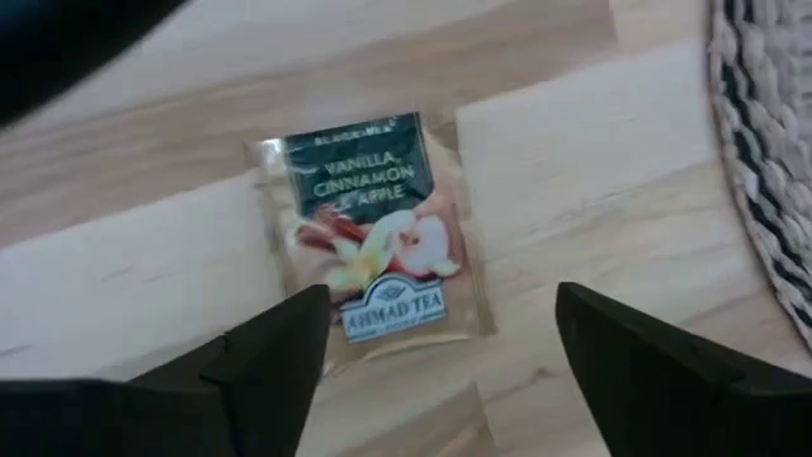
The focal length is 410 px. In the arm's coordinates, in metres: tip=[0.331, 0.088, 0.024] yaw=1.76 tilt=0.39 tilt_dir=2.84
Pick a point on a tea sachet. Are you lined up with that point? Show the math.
Tea sachet: pixel (368, 241)
Spot straight below the gripper: (422, 287)
Error right in the image ≈ -0.018 m
Error up in the image ≈ 0.016 m
Image right, in the arm's axes = (cos(yaw), sin(yaw)) = (cos(1.76), sin(1.76)) = (-0.188, 0.982)
Image up, in the arm's axes = (-sin(yaw), cos(yaw)) = (-0.982, -0.188)
Move = error right · image right + error up · image up = -0.018 · (-0.188, 0.982) + 0.016 · (-0.982, -0.188) = (-0.012, -0.021) m
Target = tip + move = (0.331, 0.088) + (-0.012, -0.021) = (0.319, 0.067) m
Length of the move = √((-0.012)² + (-0.021)²) = 0.024 m
Lined up (within 0.02 m)? 0.024 ≥ 0.02, so no
